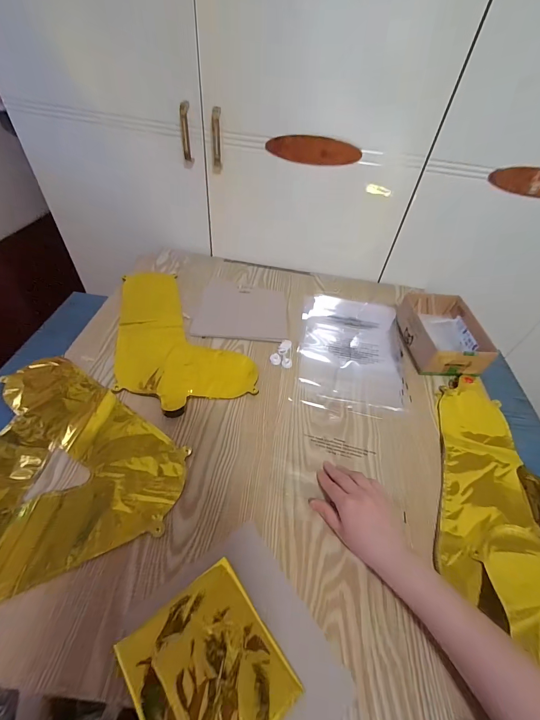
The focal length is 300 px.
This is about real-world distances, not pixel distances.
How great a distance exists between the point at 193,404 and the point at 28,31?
935 mm

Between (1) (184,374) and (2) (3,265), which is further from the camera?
(2) (3,265)

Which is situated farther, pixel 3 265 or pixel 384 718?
pixel 3 265

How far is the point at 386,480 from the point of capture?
1.486ft

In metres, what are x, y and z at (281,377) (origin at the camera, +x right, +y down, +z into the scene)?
(0.022, 0.034, 0.568)

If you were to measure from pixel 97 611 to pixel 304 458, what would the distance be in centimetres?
30.2

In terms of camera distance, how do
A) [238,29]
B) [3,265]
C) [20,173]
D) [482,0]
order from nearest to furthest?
1. [482,0]
2. [238,29]
3. [3,265]
4. [20,173]

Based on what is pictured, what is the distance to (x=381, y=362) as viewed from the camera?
0.62 metres

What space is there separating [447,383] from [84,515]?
64.2cm

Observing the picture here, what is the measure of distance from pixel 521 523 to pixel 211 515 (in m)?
0.44

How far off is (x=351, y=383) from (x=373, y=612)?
13.30 inches

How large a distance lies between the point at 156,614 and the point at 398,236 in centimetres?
84.4

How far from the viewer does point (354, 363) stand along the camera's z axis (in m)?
0.61

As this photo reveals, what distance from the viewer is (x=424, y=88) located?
554mm

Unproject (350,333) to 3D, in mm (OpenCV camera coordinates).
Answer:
(176, -58, 662)

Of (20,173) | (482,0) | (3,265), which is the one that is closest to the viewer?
(482,0)

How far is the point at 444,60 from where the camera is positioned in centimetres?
52.2

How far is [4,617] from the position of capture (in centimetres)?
31.8

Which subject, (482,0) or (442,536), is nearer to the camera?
(442,536)

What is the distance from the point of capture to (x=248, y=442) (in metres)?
0.48

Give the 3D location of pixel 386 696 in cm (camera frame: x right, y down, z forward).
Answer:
(11.7, 33.8, 30.4)

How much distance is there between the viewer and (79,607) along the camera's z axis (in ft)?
1.08

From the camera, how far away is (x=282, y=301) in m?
0.72
